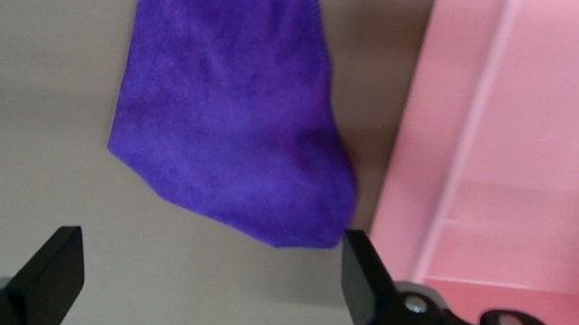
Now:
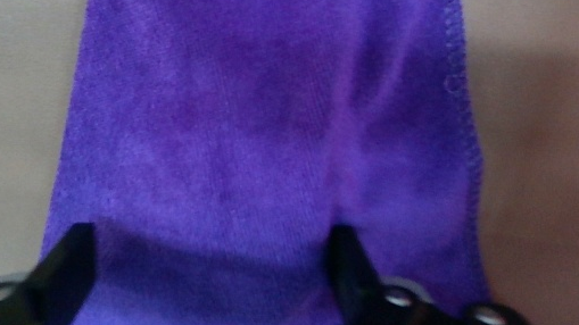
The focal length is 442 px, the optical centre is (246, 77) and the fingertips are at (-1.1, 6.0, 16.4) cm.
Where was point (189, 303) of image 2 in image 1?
[190, 132]
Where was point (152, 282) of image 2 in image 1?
[173, 122]
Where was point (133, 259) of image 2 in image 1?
[163, 111]
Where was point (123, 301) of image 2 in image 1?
[158, 133]
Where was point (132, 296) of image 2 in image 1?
[162, 129]
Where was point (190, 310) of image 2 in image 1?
[191, 136]
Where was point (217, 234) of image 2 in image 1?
[203, 98]
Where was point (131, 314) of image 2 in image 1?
[162, 139]
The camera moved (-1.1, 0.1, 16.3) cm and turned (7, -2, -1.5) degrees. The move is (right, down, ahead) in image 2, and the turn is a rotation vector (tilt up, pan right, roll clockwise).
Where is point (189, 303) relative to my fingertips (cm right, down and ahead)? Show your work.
Match in image 1: (190, 132)
Lens distortion: small
Without the rotation = (190, 132) rotated by (-7, 2, 1.5) degrees = (202, 186)
Shift in y = 186 - 303 = -117 px
Pixels from centre = 186 - 77 = 109 px
Depth = (focal length * move down - pixels from centre * move ahead) / shift = (442 * 0.1 - 109 * 16.3) / (-117) = (44.2 - 1776.7) / (-117) = -1732.5 / (-117) = 14.8 cm
Right of the camera = (x - centre x) * depth / focal length = (189 - 246) * 14.8 / 442 = -1.9 cm
Down from the camera = (y - centre y) * depth / focal length = (303 - 77) * 14.8 / 442 = 7.6 cm
Offset = (right, down, depth) - fingertips = (-1.9, 7.6, 14.8) - (-1.1, 6.0, 16.4) = (-0.8, 1.6, -1.6) cm
Would closing now pinch that exact spot? maybe
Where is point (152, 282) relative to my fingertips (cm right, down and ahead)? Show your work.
Match in image 1: (173, 122)
Lens distortion: small
Without the rotation = (173, 122) rotated by (-7, 2, 1.5) degrees = (186, 175)
Shift in y = 175 - 282 = -107 px
Pixels from centre = 175 - 77 = 98 px
Depth = (focal length * move down - pixels from centre * move ahead) / shift = (442 * 0.1 - 98 * 16.3) / (-107) = (44.2 - 1597.4) / (-107) = -1553.2 / (-107) = 14.5 cm
Right of the camera = (x - centre x) * depth / focal length = (152 - 246) * 14.5 / 442 = -3.1 cm
Down from the camera = (y - centre y) * depth / focal length = (282 - 77) * 14.5 / 442 = 6.7 cm
Offset = (right, down, depth) - fingertips = (-3.1, 6.7, 14.5) - (-1.1, 6.0, 16.4) = (-2.0, 0.7, -1.9) cm
Would closing now pinch that exact spot? maybe
